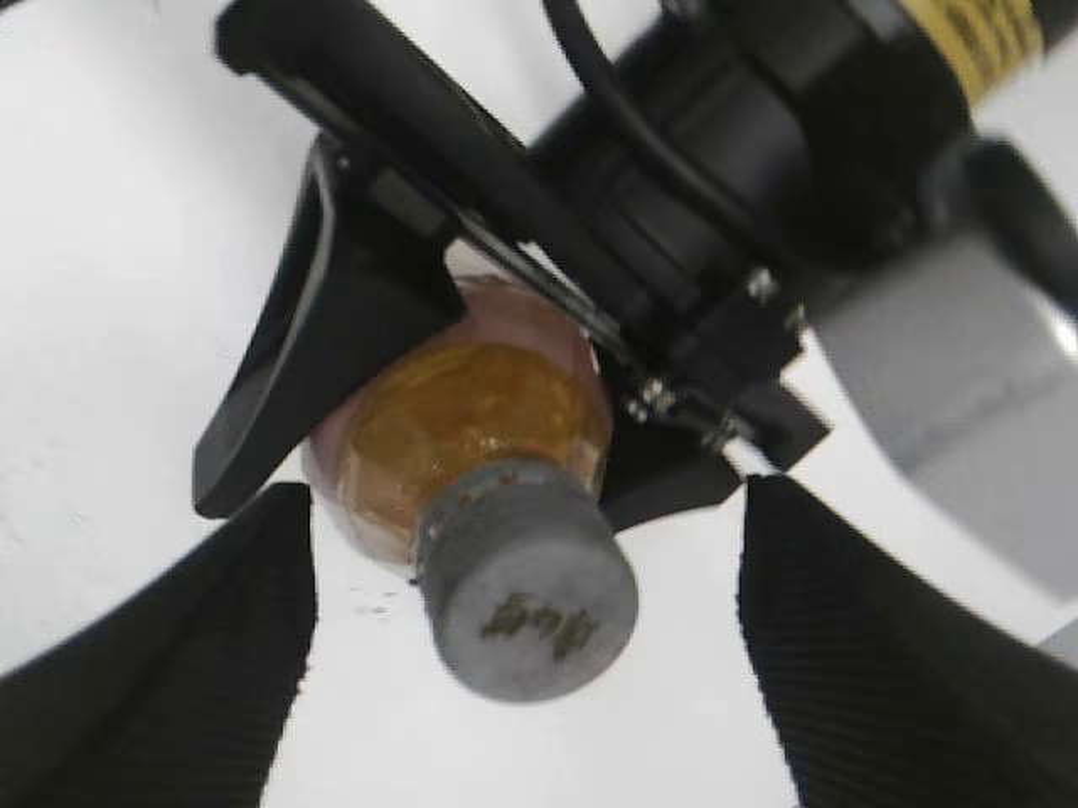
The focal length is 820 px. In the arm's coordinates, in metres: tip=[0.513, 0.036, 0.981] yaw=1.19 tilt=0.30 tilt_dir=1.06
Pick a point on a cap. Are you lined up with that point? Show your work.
Cap: at (526, 603)
Spot straight below the gripper: (535, 546)
Offset right in the image ≈ -0.005 m
Offset up in the image ≈ 0.001 m
Image right, in the arm's axes = (cos(yaw), sin(yaw)) = (cos(1.19), sin(1.19)) = (0.372, 0.928)
Image up, in the arm's axes = (-sin(yaw), cos(yaw)) = (-0.928, 0.372)
Move = offset right × image right + offset up × image up = -0.005 × (0.372, 0.928) + 0.001 × (-0.928, 0.372) = (-0.003, -0.004) m
Target = tip + move = (0.513, 0.036) + (-0.003, -0.004) = (0.510, 0.032) m
Distance to move = √((-0.003)² + (-0.004)²) = 0.005 m
Lined up (within 0.02 m)? 0.005 < 0.02, so yes
